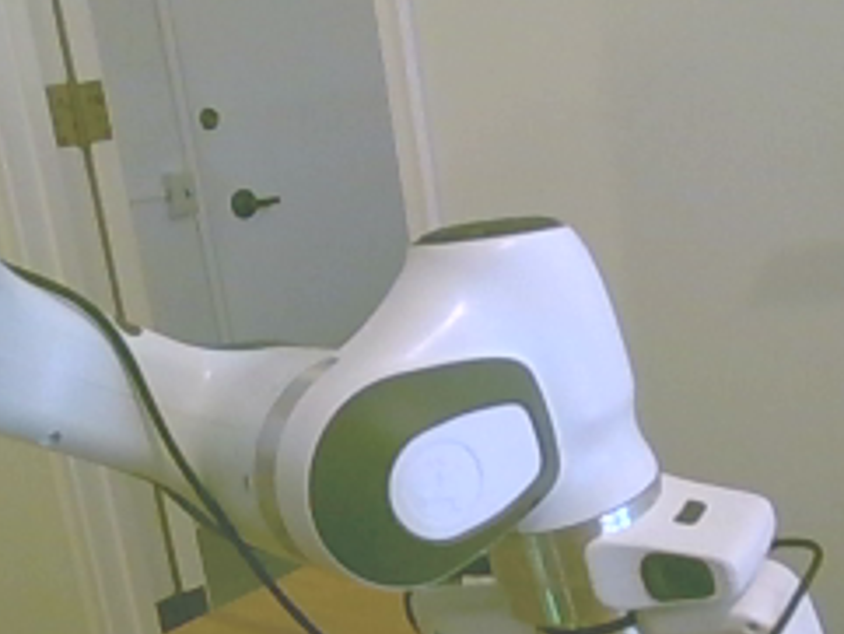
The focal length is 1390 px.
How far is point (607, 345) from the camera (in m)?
0.60
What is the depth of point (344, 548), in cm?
53.8
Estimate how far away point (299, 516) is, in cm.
54.6
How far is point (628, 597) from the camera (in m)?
0.61
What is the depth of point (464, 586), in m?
0.69
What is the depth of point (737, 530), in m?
0.61
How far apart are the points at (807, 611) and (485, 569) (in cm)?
15.6
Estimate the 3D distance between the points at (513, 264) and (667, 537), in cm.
13.6
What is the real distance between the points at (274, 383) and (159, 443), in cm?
6.1
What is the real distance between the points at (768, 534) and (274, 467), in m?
0.22
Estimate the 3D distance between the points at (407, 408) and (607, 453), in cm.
10.9
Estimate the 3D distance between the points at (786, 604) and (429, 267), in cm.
21.3
